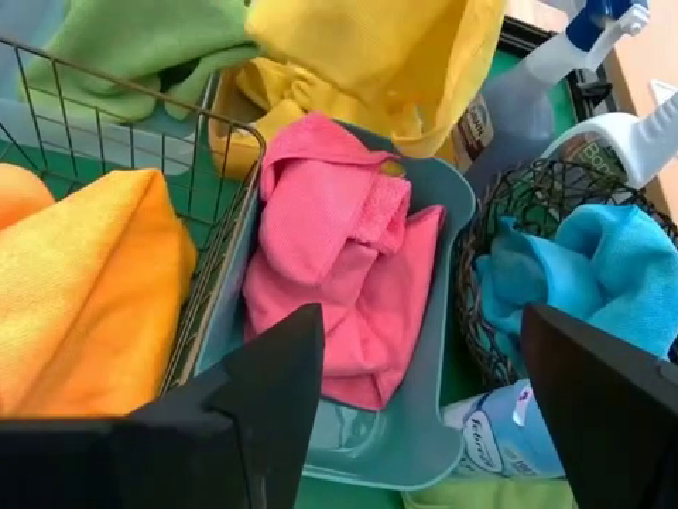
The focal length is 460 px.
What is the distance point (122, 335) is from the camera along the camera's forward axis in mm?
337

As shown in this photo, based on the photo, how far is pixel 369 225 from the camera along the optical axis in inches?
14.48

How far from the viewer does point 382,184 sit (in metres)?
0.39

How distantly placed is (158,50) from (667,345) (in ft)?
1.66

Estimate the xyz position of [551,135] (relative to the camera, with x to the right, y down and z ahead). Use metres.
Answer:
(0.232, -0.130, 0.483)

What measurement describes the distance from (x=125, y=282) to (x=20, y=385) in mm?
91

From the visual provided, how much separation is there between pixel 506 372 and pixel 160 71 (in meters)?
0.44

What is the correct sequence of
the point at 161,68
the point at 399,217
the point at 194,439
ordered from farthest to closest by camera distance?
the point at 161,68 > the point at 399,217 > the point at 194,439

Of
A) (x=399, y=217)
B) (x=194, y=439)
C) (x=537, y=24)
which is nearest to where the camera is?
(x=194, y=439)

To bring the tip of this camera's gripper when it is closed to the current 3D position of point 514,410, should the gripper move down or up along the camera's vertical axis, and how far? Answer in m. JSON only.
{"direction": "down", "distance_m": 0.075}

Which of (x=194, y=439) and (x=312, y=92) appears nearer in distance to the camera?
(x=194, y=439)

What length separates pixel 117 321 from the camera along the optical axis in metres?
0.34

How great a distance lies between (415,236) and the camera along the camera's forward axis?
1.356ft

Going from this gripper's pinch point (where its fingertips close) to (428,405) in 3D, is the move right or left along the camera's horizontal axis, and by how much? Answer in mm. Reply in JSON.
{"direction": "right", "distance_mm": 54}

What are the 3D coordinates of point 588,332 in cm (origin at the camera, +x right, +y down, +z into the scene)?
(4.7, 1.5, 8.3)

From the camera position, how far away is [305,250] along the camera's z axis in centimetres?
34.2

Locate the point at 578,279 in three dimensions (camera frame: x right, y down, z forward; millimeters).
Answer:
(206, 21, 378)

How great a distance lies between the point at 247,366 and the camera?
0.07 meters

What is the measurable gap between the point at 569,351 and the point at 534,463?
22.3 cm

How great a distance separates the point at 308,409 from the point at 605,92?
835 millimetres

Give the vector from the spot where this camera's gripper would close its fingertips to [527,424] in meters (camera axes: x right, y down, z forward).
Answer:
(0.090, 0.080, 0.150)

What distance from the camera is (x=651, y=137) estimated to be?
0.47 meters

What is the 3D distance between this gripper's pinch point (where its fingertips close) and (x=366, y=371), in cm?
29.3

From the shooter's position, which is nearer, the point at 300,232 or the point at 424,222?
the point at 300,232

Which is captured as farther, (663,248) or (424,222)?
(424,222)

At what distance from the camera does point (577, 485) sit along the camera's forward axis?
0.265 ft

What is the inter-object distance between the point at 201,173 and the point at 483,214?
0.993ft
